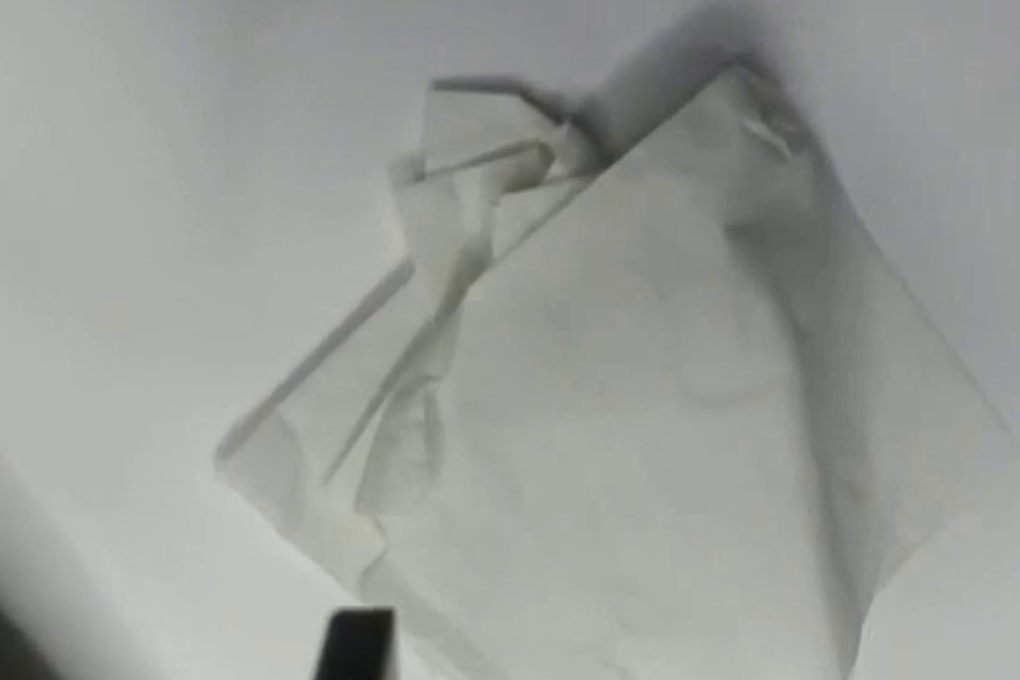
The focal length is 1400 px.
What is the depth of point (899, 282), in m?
0.291
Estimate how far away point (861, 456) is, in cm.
30.1
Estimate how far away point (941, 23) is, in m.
0.274
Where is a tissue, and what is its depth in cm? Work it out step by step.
Pixel: (627, 425)
Endpoints: (396, 167), (857, 651)
Size in the image = √((857 - 396)² + (651 - 167)²) = 668 px
Real size ≈ 14.3 cm
Depth = focal length × real size / size in the image = 1400 × 14.3 / 668 = 30.0 cm
